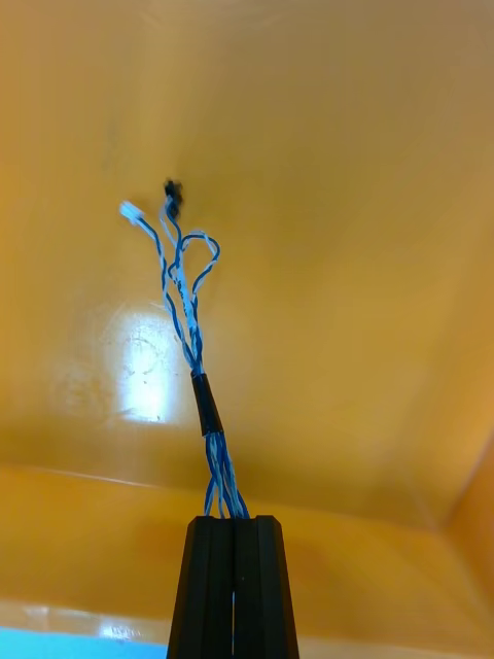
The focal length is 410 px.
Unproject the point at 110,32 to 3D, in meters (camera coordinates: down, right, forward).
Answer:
(-0.106, -0.046, 0.144)

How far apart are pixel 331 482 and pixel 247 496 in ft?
0.15

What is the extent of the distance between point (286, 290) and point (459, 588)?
0.564 ft

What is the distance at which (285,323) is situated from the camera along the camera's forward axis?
0.18 metres

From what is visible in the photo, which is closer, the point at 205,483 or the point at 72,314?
the point at 72,314

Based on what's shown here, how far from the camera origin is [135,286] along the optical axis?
0.18 metres

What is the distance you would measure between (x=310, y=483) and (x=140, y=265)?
143mm

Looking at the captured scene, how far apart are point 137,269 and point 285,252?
0.06 metres

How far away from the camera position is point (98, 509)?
0.20 metres

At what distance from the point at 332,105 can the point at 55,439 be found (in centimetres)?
19.8

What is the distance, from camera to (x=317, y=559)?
0.658 ft

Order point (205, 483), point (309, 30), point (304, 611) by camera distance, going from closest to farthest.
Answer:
point (309, 30), point (304, 611), point (205, 483)

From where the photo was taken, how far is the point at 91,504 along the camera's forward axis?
20.1 centimetres

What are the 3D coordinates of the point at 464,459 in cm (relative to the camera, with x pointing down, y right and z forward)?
(6.9, 12.0, 21.3)

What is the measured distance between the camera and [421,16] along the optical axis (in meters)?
0.14

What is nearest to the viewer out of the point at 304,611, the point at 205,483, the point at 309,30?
the point at 309,30

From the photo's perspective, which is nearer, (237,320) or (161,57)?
(161,57)

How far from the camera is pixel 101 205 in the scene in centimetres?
16.5

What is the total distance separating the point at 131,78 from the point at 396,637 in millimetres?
250

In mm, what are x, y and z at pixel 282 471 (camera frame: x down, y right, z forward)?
(75, 23, 214)

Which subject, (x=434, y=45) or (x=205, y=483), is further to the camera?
(x=205, y=483)

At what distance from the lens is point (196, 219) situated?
0.17 metres

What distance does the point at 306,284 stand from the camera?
178mm
